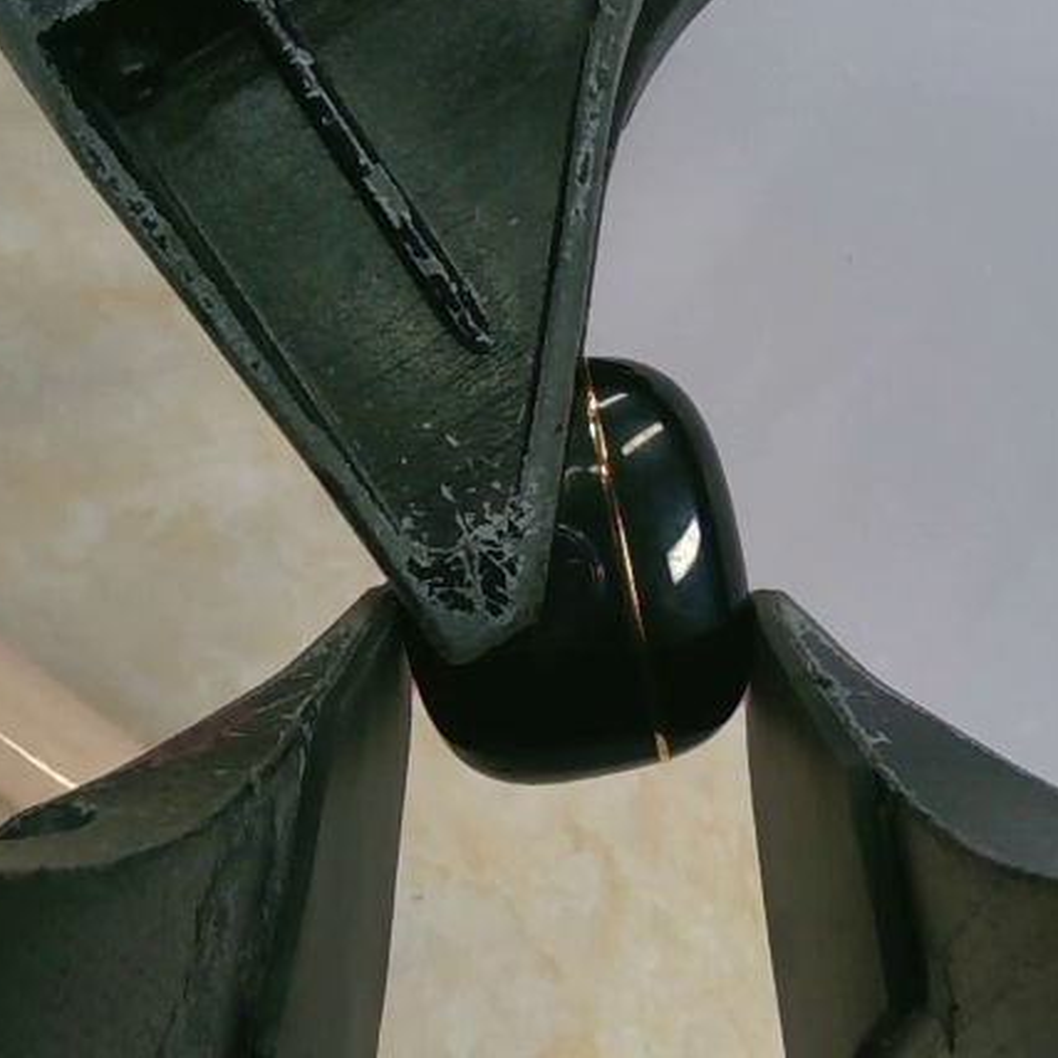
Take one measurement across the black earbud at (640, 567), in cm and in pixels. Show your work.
Actual size ~ 4.9 cm
Edge pixels: (512, 778), (713, 448)
Apparent size = sqrt((713 - 512)**2 + (778 - 448)**2) = 386 px
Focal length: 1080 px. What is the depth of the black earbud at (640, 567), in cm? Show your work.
Distance = focal length * actual size / apparent size = 1080 * 4.9 / 386 = 13.7 cm
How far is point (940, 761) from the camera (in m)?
0.088
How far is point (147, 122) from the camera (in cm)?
11.5
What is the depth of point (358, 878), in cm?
10.0
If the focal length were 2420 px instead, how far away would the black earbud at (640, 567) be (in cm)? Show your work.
Distance = focal length * actual size / apparent size = 2420 * 4.9 / 386 = 30.7 cm
